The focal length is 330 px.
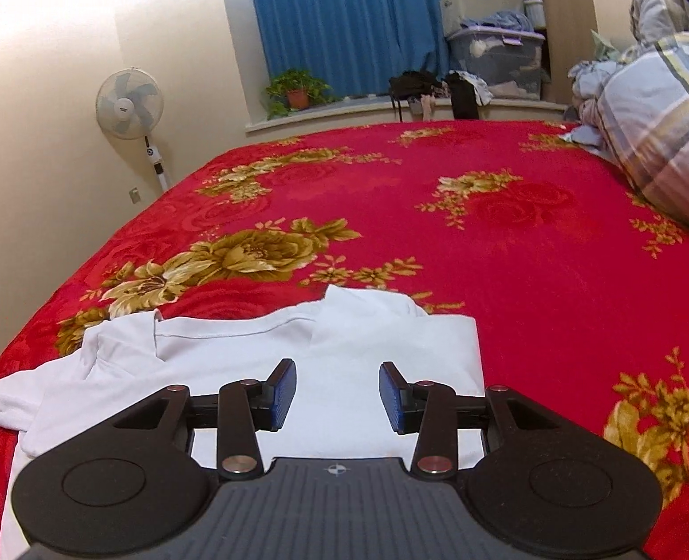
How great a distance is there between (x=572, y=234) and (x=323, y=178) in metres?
0.56

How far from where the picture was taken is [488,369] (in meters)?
0.26

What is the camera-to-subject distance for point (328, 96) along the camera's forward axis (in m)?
2.07

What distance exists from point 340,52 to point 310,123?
2.596ft

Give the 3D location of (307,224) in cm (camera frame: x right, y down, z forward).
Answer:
(-6.2, -9.4, 56.0)

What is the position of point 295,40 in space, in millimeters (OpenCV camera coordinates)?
(-353, -1776, 1978)

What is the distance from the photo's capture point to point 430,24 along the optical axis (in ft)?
6.00

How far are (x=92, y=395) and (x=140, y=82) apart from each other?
1814 millimetres

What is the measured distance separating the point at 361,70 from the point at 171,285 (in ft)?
7.46

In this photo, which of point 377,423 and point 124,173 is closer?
point 377,423

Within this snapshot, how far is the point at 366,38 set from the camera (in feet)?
6.35

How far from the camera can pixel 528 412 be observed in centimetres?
7.4

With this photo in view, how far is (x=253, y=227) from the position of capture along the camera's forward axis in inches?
23.23

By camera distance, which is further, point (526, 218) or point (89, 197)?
point (89, 197)

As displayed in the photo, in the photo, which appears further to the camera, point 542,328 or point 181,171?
point 181,171

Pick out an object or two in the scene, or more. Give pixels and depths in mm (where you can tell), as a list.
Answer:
- standing fan (131,103): 1360 mm
- potted plant (297,92): 1952 mm
- striped duvet (652,126)
- red flowered bedspread (497,240): 437 mm
- small white garment (261,348): 310 mm

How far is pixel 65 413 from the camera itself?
0.24 meters

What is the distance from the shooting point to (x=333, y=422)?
21.5 centimetres
